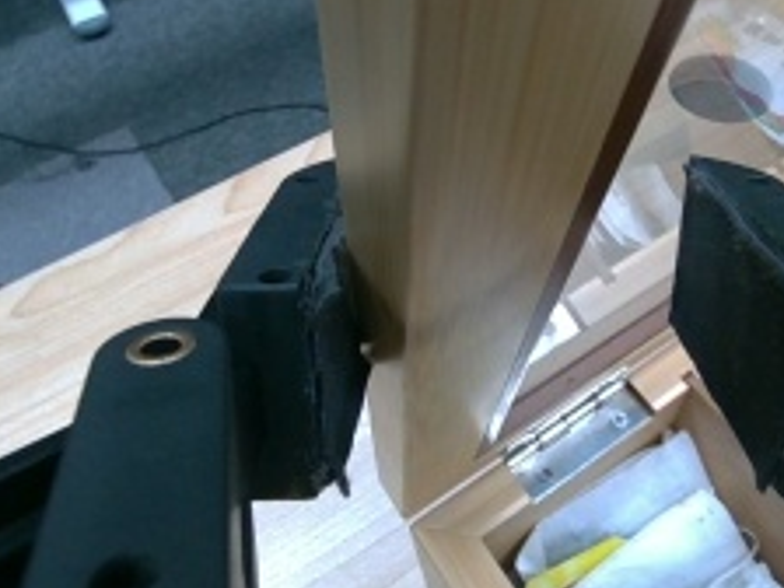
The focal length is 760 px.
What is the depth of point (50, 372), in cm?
28.5
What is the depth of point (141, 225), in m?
0.327
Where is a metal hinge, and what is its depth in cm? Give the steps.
Location: (582, 432)
Edge pixels: (519, 475), (634, 396)
Apparent size = √((634 - 519)² + (475 - 396)²) = 140 px
Real size ≈ 3.6 cm
Depth = focal length · real size / apparent size = 760 · 3.6 / 140 = 19.5 cm
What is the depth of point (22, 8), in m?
1.521
